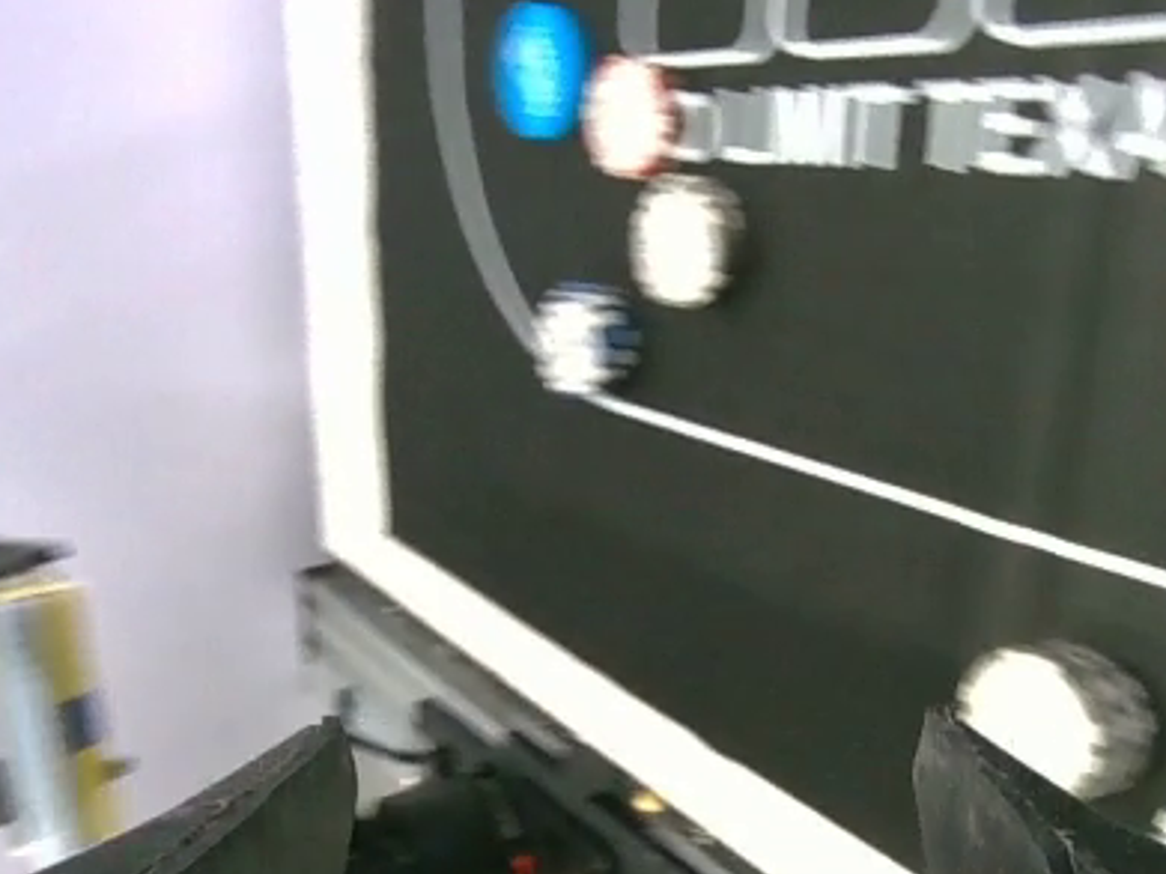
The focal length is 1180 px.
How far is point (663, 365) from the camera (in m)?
0.442
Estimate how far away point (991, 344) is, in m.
0.320
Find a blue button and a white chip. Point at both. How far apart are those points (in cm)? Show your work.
Blue button: at (544, 43), depth ≈ 45.3 cm
White chip: at (630, 120), depth ≈ 41.3 cm
Difference across the image ≈ 5.8 cm
Depth difference = 45.3 - 41.3 = 4.0 cm
Straight-line distance = √(difference across the image² + depth difference²) = √(5.8² + 4.0²) = 7.0 cm
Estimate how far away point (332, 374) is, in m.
0.707
